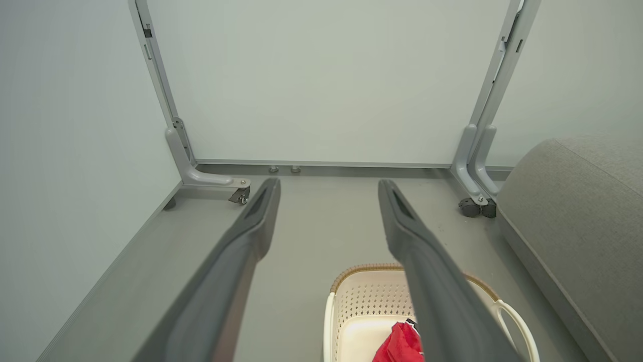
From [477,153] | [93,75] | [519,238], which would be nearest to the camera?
[93,75]

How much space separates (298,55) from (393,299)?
2.145 feet

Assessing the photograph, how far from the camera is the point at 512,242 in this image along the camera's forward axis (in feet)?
1.971

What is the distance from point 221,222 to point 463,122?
2.752 ft

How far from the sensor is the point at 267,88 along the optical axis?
73.8 cm

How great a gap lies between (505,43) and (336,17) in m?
0.486

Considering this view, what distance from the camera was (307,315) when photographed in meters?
0.529

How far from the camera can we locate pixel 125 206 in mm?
553

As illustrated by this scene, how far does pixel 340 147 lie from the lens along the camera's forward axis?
2.796ft

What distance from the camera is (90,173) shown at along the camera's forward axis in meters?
0.459

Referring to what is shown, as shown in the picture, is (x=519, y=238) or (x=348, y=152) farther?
(x=348, y=152)

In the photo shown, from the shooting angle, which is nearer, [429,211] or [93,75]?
[93,75]

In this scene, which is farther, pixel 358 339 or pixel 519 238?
pixel 519 238

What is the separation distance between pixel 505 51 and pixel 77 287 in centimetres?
117.4

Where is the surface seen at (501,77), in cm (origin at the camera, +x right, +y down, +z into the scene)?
(54.2, -28.7, 72.2)

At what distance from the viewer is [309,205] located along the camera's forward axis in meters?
0.811

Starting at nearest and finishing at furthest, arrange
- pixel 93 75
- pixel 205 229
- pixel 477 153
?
pixel 93 75, pixel 205 229, pixel 477 153

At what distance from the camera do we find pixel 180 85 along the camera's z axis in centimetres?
72.8

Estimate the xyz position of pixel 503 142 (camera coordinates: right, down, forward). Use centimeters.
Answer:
(63.4, -10.7, 83.8)

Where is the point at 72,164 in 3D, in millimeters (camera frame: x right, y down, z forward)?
(-448, -15, 421)

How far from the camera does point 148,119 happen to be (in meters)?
0.605

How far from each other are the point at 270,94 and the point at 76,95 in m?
0.447

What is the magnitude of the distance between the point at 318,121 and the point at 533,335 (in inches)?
29.65
